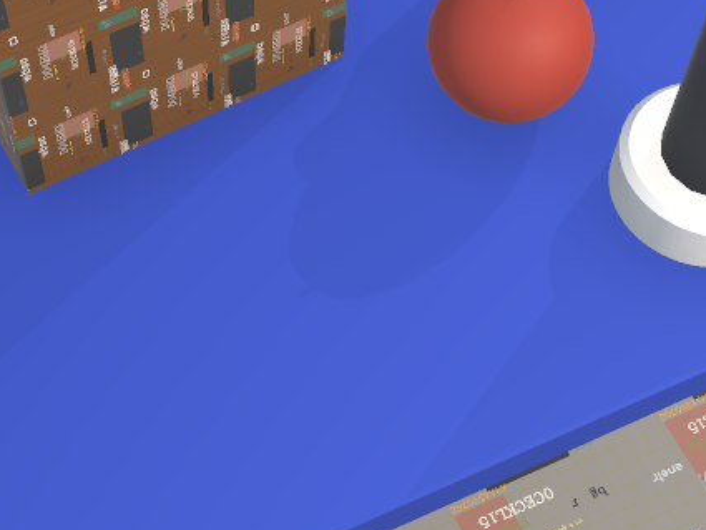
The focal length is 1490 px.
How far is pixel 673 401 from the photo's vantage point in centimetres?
71.5

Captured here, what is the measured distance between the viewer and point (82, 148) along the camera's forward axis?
72.4 centimetres

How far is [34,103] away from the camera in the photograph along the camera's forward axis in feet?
2.22

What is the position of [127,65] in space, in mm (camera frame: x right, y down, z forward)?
(-106, -93, 692)

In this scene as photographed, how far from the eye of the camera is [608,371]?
0.69m

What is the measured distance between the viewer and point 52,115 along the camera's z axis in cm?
69.1

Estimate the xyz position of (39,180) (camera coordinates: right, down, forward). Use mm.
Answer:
(-153, -41, 725)

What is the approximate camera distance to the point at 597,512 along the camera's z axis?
4.592 ft

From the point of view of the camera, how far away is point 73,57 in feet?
2.19

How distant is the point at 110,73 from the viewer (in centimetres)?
69.0

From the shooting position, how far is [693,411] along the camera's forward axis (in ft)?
4.78

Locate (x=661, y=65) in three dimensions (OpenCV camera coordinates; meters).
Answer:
(0.164, -0.106, 0.790)
